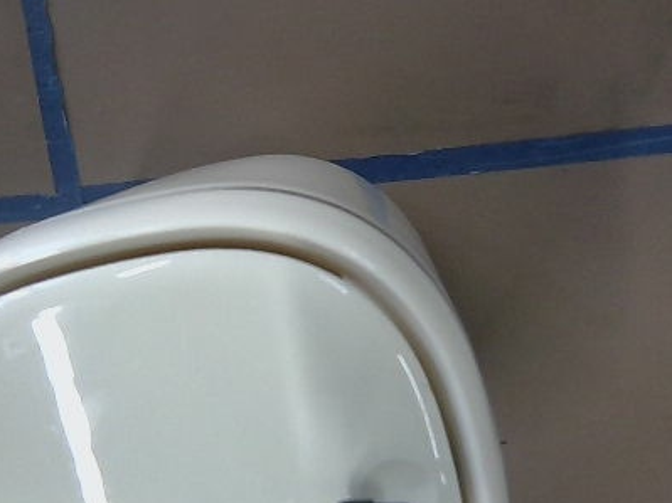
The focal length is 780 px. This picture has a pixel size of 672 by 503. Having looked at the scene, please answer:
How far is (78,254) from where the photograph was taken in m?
0.144

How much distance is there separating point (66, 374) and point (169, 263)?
0.031 metres

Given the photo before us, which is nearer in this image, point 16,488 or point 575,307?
point 16,488

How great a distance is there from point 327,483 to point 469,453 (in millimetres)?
28

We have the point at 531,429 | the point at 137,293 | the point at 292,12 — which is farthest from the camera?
the point at 531,429

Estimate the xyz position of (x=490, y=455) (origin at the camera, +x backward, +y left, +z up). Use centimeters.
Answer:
(-15.5, -3.1, -4.1)

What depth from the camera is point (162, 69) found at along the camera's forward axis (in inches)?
10.56

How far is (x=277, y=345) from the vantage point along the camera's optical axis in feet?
0.476

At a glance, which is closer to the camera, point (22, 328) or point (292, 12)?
point (22, 328)

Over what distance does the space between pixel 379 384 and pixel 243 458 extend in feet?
0.101

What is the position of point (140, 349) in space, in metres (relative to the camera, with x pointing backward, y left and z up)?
(-0.146, 0.037, -0.018)

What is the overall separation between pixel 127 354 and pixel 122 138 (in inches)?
5.71

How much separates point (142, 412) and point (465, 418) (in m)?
0.063

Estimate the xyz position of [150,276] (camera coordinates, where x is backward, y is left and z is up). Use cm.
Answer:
(-14.3, 3.4, -0.5)

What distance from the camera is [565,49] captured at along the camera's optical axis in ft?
0.858

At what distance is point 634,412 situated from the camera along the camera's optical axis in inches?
11.44

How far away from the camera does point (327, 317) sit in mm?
144

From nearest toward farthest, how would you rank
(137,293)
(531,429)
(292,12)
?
(137,293) → (292,12) → (531,429)

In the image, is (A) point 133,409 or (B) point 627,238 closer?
(A) point 133,409

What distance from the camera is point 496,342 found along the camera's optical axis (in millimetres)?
286

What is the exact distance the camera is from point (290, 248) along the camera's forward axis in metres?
0.142

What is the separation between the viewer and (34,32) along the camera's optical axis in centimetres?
26.5
